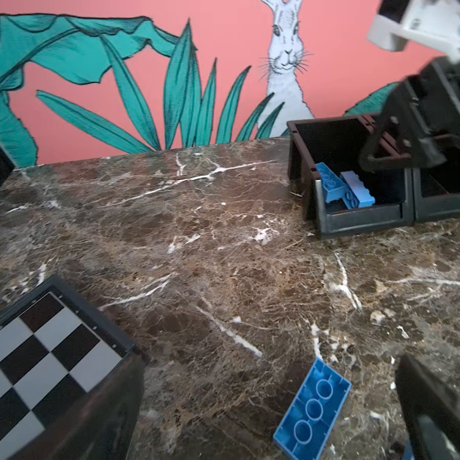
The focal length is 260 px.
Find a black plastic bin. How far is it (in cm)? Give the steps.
Position in the image: (329, 141)
Edge pixels: (293, 180), (411, 171)
Size in pixels = √((411 - 293)² + (180 - 171)²) = 118 px
Physical size ≈ 17.1 cm
Depth = focal length × physical size / size in pixels = 260 × 17.1 / 118 = 37.7 cm
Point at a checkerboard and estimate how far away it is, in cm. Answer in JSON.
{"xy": [9, 387], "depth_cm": 19.3}
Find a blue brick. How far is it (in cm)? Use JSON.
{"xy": [334, 186], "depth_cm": 36.8}
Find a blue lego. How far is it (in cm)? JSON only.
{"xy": [308, 422], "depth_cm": 19.2}
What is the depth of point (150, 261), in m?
0.316
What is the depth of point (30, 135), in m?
0.459
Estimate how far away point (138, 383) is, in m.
0.092
